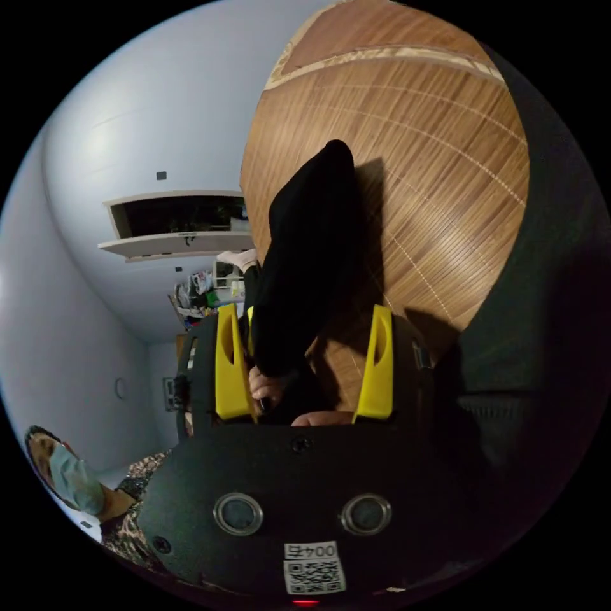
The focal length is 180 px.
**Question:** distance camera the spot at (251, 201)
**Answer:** 34.4 in

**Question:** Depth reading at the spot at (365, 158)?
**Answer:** 8.2 in

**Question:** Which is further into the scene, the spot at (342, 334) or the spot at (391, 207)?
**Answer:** the spot at (342, 334)

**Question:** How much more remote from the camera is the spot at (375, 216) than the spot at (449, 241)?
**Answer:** 3.1 in

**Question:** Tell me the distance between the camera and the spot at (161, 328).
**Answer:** 149.8 in

